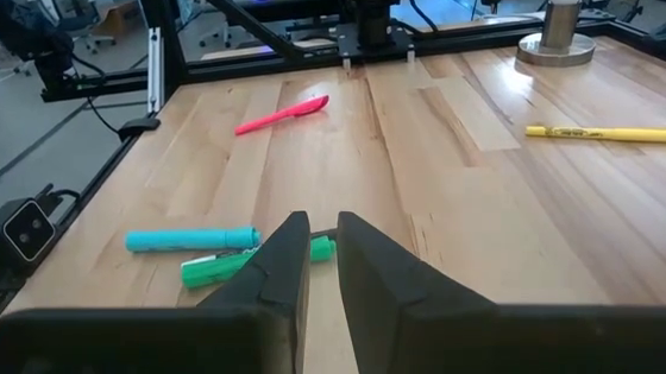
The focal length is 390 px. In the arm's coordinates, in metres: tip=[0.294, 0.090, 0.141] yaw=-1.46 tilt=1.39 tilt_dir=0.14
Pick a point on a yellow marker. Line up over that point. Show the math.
Yellow marker: pixel (620, 134)
Spot straight below the gripper: below the picture
Offset right in the picture ≈ 0.297 m
Offset up in the picture ≈ 0.252 m
Picture right, in the arm's axes = (cos(yaw), sin(yaw)) = (cos(-1.46), sin(-1.46)) = (0.111, -0.994)
Picture up, in the arm's axes = (-sin(yaw), cos(yaw)) = (0.994, 0.111)
Move = offset right × picture right + offset up × picture up = 0.297 × (0.111, -0.994) + 0.252 × (0.994, 0.111) = (0.283, -0.267) m
Target = tip + move = (0.294, 0.090) + (0.283, -0.267) = (0.577, -0.177) m
Distance to move = √(0.283² + (-0.267)²) = 0.389 m
Lined up before moving (within 0.02 m)? 0.389 ≥ 0.02, so no
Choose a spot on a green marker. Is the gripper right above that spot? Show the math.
Green marker: pixel (208, 271)
Spot straight below the gripper: below the picture
Offset right in the picture ≈ -0.094 m
Offset up in the picture ≈ 0.128 m
Picture right, in the arm's axes = (cos(yaw), sin(yaw)) = (cos(-1.46), sin(-1.46)) = (0.111, -0.994)
Picture up, in the arm's axes = (-sin(yaw), cos(yaw)) = (0.994, 0.111)
Move = offset right × picture right + offset up × picture up = -0.094 × (0.111, -0.994) + 0.128 × (0.994, 0.111) = (0.117, 0.108) m
Target = tip + move = (0.294, 0.090) + (0.117, 0.108) = (0.411, 0.198) m
Distance to move = √(0.117² + 0.108²) = 0.159 m
Lined up (within 0.02 m)? 0.159 ≥ 0.02, so no
